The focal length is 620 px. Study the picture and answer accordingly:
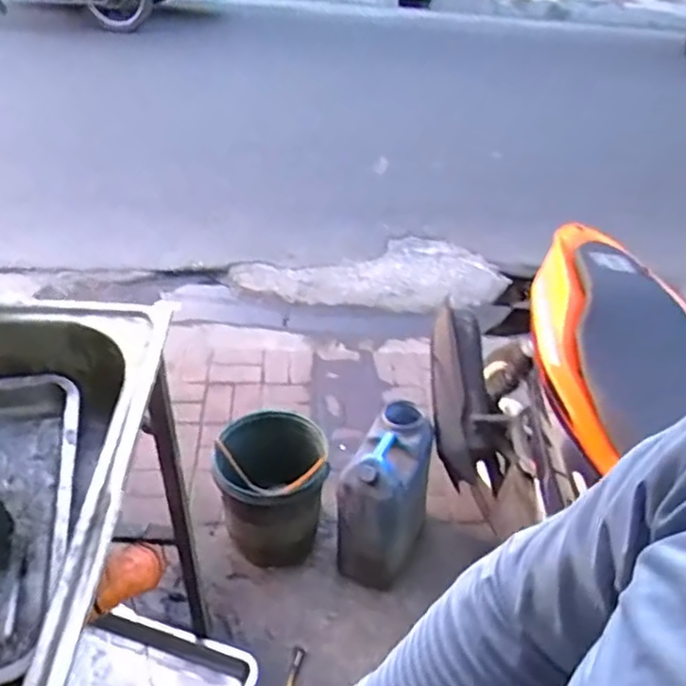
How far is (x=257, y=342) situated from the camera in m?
2.62

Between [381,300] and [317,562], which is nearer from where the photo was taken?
[317,562]

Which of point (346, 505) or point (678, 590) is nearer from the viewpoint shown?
point (678, 590)

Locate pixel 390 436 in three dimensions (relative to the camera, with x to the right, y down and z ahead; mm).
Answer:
(125, 243, 1625)

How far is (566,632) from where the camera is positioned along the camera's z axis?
35.9cm

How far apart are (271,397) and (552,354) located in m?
1.24

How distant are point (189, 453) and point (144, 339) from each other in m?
1.40

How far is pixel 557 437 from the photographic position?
1.31 metres

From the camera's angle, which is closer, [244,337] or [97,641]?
[97,641]

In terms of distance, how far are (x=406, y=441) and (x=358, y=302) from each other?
3.907 ft

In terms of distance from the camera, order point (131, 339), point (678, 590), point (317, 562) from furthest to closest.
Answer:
point (317, 562) > point (131, 339) > point (678, 590)

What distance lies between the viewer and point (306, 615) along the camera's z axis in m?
1.64

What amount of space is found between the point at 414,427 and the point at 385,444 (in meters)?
0.11

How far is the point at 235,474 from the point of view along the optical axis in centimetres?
155.9

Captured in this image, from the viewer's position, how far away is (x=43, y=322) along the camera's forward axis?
2.402ft

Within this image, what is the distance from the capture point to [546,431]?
4.284ft

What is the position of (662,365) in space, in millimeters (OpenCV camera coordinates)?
(719, 50, 1397)

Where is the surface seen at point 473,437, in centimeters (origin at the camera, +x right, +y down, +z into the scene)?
(36.3, 26.3, 172.2)

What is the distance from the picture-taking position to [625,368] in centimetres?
138.9

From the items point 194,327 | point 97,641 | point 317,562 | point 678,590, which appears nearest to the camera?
point 678,590

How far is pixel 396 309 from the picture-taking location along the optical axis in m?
2.76

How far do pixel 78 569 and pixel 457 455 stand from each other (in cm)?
130.0

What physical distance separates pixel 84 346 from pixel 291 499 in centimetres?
95.5
